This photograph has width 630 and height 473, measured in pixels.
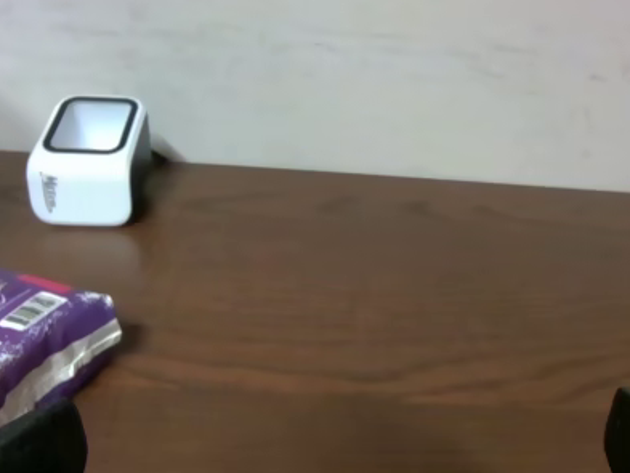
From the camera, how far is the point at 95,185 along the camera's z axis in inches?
17.79

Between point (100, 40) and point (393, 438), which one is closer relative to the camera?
point (393, 438)

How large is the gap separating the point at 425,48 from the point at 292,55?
0.138 meters

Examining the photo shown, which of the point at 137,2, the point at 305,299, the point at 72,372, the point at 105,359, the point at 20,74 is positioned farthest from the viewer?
the point at 20,74

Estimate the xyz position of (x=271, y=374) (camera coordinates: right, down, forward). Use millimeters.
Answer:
(-27, 87, 326)

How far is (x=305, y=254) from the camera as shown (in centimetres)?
45.2

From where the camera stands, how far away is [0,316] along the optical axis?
10.91 inches

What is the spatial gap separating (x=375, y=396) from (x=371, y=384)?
1.1cm

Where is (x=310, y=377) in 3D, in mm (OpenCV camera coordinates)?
(-3, 89, 326)

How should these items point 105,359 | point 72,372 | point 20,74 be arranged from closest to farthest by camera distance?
point 72,372
point 105,359
point 20,74

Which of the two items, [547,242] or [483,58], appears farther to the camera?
[483,58]

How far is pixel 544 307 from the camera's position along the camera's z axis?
0.397 metres

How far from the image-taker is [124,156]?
0.458 meters

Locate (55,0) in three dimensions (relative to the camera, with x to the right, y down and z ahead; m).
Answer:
(-0.261, -0.238, 0.539)

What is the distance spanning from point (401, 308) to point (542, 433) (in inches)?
5.24

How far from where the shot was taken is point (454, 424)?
0.295 metres

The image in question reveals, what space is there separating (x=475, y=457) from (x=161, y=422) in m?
0.175

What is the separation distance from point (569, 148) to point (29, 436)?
611mm

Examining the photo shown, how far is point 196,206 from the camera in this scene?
1.714ft

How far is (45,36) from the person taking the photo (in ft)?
1.823

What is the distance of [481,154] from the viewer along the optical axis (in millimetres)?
587

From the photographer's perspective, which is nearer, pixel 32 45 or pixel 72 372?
pixel 72 372

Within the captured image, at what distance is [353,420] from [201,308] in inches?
5.76
